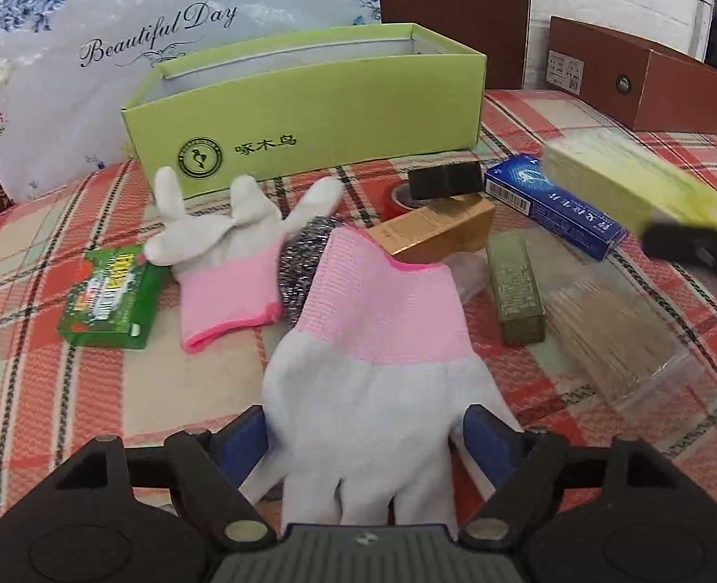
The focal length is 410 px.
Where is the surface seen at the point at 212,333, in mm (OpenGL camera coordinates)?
(-76, -21, -203)

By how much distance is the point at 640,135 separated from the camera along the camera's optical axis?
39.1 centimetres

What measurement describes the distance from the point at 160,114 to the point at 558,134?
1.228ft

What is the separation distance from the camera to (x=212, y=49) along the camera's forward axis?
1.151ft

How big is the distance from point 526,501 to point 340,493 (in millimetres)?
87

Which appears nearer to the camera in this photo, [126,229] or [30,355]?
[30,355]

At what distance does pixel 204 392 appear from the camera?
0.603ft

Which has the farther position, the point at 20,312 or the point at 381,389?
the point at 20,312

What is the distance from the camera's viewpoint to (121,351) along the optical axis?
20.3cm

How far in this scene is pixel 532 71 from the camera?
509 millimetres

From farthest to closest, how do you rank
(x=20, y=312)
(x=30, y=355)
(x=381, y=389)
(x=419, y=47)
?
(x=419, y=47), (x=20, y=312), (x=30, y=355), (x=381, y=389)

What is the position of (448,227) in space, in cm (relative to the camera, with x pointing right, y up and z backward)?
(4.9, 3.5, -21.8)

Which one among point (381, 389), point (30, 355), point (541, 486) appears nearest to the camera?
point (541, 486)

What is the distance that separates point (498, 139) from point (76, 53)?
1.458ft

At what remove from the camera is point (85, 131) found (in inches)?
14.17

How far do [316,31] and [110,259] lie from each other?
12.25 inches

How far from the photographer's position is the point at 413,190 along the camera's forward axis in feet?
0.819

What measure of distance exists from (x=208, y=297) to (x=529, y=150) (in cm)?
30.7

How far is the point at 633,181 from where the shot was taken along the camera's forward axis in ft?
0.515

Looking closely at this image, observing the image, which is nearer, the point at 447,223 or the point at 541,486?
the point at 541,486

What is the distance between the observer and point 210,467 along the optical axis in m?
0.078

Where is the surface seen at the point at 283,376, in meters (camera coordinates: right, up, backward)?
(-0.027, -0.030, -0.144)

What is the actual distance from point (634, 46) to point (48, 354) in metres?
0.624
